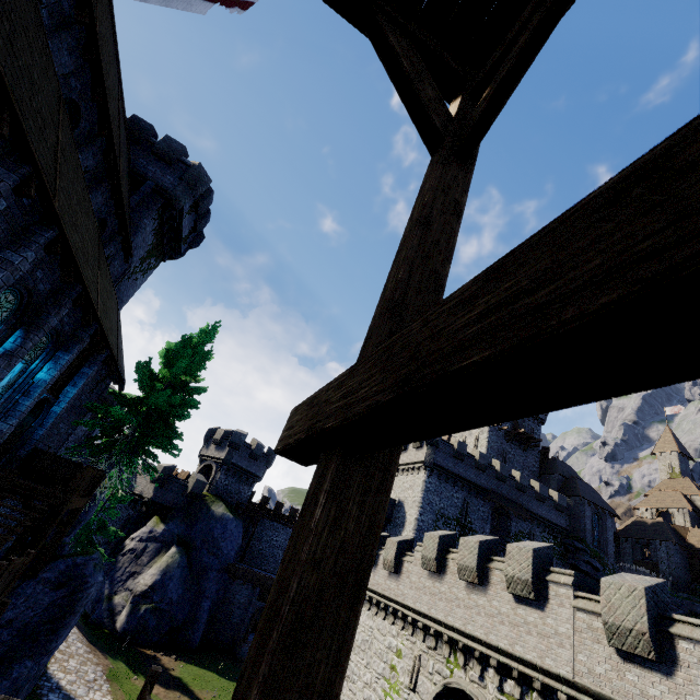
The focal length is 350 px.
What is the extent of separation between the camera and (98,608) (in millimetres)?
25906

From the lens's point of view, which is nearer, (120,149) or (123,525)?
(120,149)

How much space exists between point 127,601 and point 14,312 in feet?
88.4

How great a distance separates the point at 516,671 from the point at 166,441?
17994mm

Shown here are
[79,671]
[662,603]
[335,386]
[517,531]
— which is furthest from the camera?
[517,531]

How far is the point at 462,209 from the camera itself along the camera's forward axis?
288 cm

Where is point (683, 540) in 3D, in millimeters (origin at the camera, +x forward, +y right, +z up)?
(44312, 42166, -24164)

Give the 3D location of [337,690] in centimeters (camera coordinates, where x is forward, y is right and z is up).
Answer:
(135, -5, -131)

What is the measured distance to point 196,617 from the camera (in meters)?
28.3

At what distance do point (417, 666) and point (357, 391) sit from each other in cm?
2278

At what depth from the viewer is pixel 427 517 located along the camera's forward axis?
33.5 metres

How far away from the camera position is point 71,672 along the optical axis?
18078 millimetres

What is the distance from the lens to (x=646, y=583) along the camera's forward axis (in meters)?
11.0

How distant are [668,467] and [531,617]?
63.3m

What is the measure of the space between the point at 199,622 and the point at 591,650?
28839mm

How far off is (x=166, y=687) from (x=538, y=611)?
21.9 metres

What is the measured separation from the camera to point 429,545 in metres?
19.7

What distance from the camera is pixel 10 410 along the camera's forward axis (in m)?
11.9

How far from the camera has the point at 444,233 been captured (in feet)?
8.75

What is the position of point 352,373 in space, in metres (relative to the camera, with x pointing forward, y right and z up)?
(1.59, 0.01, -0.11)

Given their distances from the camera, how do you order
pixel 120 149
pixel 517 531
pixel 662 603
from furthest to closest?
pixel 517 531
pixel 120 149
pixel 662 603

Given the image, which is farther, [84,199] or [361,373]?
[84,199]

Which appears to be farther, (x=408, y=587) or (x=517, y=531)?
(x=517, y=531)
